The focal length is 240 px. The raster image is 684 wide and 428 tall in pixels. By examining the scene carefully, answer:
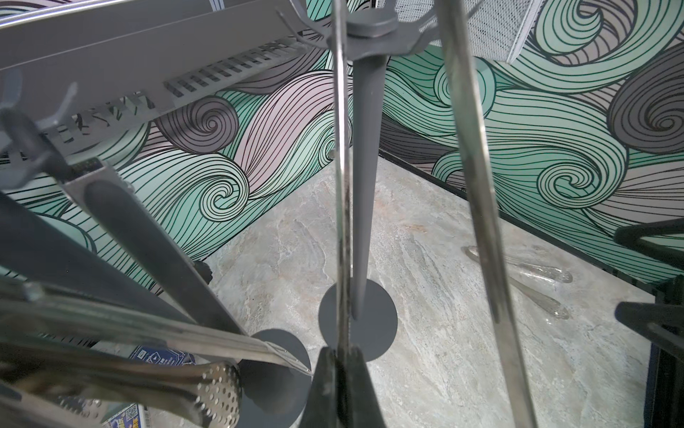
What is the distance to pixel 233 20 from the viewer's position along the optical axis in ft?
0.773

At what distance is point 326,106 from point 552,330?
2.045 ft

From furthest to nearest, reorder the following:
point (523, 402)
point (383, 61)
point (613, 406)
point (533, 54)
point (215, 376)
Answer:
point (533, 54) > point (613, 406) > point (215, 376) > point (383, 61) > point (523, 402)

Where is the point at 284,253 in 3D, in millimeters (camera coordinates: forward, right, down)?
(520, -115, 71)

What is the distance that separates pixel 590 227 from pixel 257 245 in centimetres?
71.8

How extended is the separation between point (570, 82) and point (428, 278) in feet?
1.324

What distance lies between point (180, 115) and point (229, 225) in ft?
0.781

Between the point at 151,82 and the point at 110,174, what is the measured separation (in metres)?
0.167

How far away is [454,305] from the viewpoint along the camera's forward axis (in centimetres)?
43.7

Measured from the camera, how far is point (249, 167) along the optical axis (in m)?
0.528

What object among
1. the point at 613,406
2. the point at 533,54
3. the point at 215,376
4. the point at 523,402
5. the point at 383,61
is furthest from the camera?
the point at 533,54

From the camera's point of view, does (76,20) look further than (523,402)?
Yes

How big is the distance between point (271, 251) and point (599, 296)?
0.633 meters

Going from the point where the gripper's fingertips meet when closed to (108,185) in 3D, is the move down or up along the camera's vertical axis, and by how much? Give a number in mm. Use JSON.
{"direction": "up", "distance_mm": 63}

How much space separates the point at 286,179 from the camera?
621 millimetres

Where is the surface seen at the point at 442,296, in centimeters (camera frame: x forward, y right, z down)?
(44.9, 19.6, 13.7)

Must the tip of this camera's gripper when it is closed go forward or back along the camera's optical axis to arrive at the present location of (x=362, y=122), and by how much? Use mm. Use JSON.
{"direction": "forward", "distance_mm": 60}

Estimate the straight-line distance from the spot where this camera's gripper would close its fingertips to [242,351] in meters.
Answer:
0.078

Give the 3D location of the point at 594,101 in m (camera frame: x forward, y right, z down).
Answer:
(0.406, 0.437, -0.187)

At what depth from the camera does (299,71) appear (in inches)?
19.79

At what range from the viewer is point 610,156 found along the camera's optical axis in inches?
16.95

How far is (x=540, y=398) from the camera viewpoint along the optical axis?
35.2cm

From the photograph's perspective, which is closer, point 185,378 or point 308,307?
point 185,378

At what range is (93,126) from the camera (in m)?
0.204

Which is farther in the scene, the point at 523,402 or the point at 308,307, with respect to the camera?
the point at 308,307

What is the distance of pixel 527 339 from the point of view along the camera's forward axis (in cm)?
39.9

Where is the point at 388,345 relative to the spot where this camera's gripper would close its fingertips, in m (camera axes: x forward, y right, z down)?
(0.308, 0.085, 0.150)
